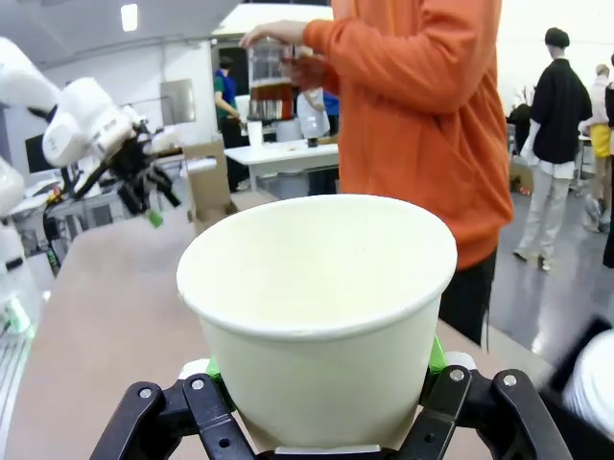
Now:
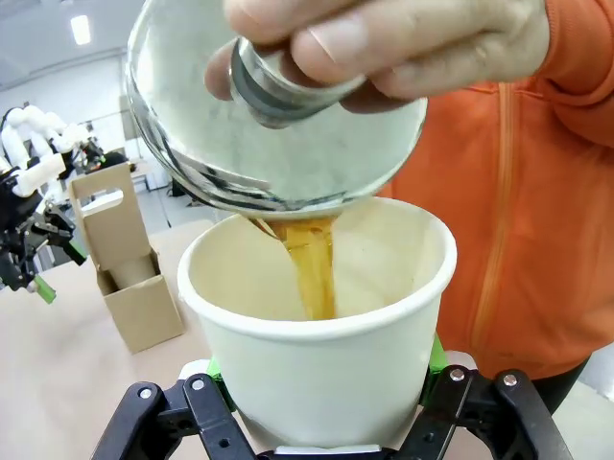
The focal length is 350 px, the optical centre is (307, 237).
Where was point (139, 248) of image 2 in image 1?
[222, 199]
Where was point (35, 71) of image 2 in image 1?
[79, 52]
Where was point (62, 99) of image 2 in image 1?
[105, 81]
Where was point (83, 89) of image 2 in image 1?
[126, 73]
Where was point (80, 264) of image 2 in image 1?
[175, 206]
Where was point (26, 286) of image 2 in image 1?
[143, 213]
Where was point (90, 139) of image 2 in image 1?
[142, 121]
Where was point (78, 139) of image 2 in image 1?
[131, 120]
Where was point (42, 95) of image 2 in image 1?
[87, 76]
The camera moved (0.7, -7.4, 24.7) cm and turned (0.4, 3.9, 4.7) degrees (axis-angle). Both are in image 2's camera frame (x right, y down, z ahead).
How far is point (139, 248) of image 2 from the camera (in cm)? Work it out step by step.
Match in image 1: (222, 199)
Lens distortion: too large to triangulate
Depth by eye ≈ 46.1 cm
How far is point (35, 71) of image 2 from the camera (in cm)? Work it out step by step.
Match in image 1: (79, 52)
Lens distortion: too large to triangulate
Depth by eye ≈ 383.0 cm
